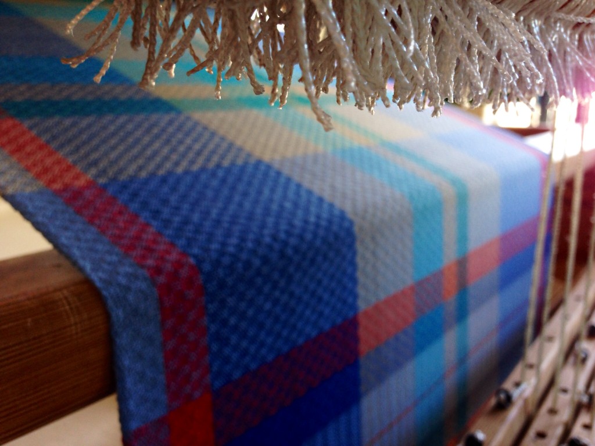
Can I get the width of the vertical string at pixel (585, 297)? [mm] 3 mm
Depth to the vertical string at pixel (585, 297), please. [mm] 853 mm
